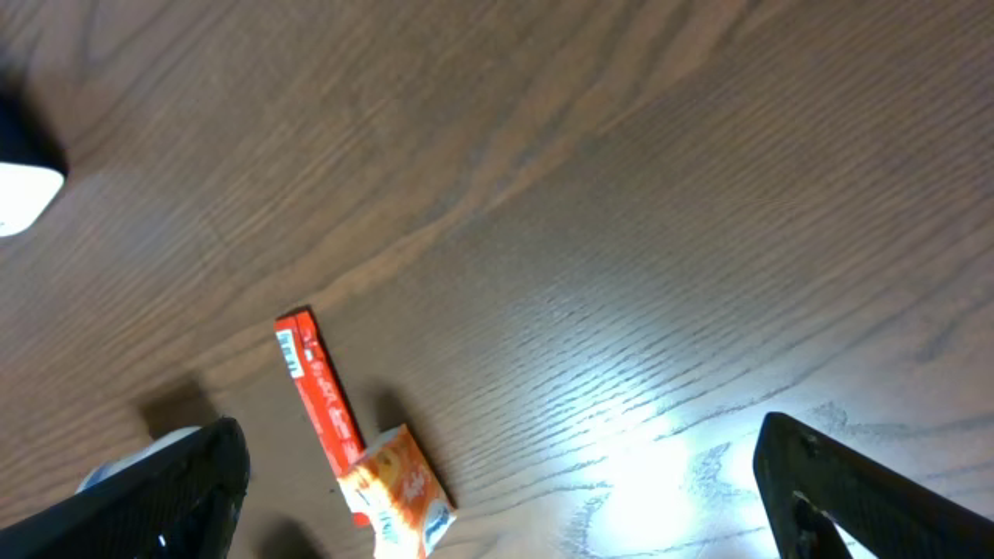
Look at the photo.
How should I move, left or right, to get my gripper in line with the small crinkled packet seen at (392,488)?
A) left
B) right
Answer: A) left
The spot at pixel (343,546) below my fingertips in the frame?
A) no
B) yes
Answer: B) yes
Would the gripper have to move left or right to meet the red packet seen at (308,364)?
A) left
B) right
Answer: A) left
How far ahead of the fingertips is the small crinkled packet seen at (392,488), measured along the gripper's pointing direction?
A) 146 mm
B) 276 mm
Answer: A) 146 mm
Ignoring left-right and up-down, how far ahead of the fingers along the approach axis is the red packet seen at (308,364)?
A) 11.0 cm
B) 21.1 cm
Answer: B) 21.1 cm
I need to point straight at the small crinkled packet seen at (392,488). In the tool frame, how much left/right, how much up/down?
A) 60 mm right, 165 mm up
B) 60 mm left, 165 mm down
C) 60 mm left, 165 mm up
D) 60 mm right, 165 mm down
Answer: B) 60 mm left, 165 mm down
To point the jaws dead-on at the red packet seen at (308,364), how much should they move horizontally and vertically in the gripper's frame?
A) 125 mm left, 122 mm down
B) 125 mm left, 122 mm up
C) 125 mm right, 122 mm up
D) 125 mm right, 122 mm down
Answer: A) 125 mm left, 122 mm down
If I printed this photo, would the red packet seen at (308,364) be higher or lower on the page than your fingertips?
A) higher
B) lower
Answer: A) higher
